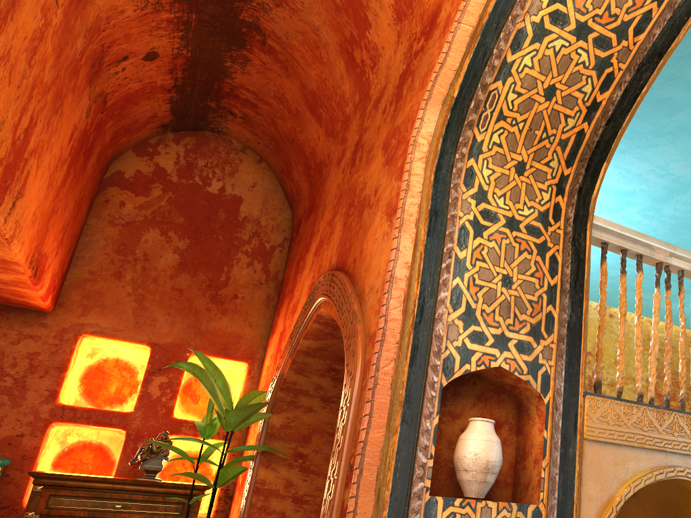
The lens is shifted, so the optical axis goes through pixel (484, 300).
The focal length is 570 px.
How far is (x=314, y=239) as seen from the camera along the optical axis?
5.55 m

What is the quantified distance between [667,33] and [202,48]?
4.43 meters

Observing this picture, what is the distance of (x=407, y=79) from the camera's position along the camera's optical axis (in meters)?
3.83

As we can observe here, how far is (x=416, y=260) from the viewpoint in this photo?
2.90 m

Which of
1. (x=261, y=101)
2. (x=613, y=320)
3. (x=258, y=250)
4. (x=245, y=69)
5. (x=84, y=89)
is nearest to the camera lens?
(x=84, y=89)

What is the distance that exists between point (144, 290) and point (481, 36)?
497 cm

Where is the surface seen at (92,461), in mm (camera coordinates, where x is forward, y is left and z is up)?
(6228, 4218, -1751)

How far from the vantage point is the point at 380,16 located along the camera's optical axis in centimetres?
431

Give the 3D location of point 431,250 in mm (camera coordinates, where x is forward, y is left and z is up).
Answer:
(2953, 274, 255)

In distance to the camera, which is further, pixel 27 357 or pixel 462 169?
pixel 27 357

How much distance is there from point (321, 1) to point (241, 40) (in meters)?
1.19

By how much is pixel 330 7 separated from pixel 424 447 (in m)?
3.84

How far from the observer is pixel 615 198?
6.05 meters

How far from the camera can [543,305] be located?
3.23 metres

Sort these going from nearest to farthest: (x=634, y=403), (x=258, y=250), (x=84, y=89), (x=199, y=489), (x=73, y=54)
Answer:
(x=634, y=403) → (x=73, y=54) → (x=84, y=89) → (x=199, y=489) → (x=258, y=250)

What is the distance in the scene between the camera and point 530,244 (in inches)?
129

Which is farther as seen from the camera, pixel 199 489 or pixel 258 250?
pixel 258 250

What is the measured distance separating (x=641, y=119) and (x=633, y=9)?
178 cm

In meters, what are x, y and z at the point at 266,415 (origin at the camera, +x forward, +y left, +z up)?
(5.18, 1.95, -1.04)

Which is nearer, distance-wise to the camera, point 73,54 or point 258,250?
point 73,54

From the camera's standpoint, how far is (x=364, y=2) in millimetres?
4399

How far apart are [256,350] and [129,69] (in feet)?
10.1

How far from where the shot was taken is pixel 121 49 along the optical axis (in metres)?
4.83
